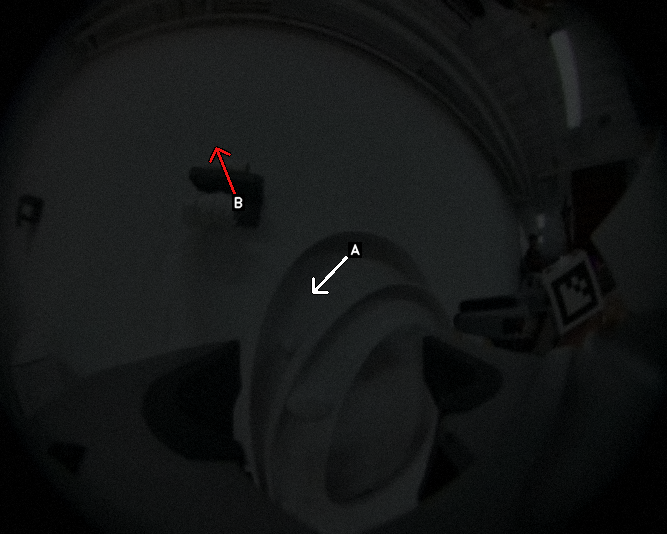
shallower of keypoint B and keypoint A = keypoint A
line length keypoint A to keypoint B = 0.489 metres
